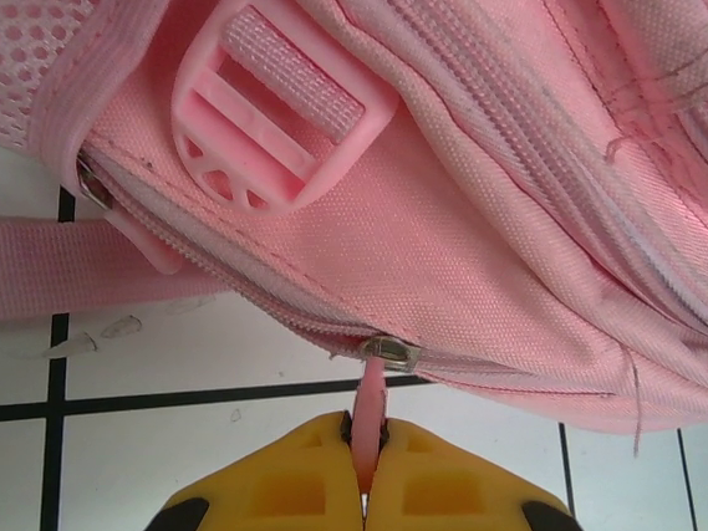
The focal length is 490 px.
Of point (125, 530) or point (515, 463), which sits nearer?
point (125, 530)

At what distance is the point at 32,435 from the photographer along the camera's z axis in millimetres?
122

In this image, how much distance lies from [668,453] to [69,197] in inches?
11.97

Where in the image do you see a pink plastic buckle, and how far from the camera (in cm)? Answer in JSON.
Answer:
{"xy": [273, 123], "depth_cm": 6.6}

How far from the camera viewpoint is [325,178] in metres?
0.068

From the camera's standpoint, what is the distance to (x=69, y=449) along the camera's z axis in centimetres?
12.5

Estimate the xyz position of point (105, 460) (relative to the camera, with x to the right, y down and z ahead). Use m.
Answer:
(-0.066, 0.052, 0.129)

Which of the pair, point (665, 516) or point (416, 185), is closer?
point (416, 185)

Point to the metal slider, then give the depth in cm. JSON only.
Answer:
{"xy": [392, 351], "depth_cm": 8.3}

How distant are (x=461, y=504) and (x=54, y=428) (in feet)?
0.353

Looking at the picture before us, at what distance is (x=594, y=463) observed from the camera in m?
0.229

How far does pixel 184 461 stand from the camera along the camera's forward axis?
0.456 ft

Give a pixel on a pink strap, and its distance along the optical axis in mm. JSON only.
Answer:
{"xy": [31, 266], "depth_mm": 127}

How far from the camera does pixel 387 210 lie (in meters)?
0.077

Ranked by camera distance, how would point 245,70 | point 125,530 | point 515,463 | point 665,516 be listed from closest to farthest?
point 245,70 < point 125,530 < point 515,463 < point 665,516

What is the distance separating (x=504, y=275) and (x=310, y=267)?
0.107ft

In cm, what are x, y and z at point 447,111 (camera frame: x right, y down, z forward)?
(1.3, -2.2, 7.1)

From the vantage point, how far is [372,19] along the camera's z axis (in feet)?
0.209

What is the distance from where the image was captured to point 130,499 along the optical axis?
130mm

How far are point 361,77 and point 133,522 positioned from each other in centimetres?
12.8
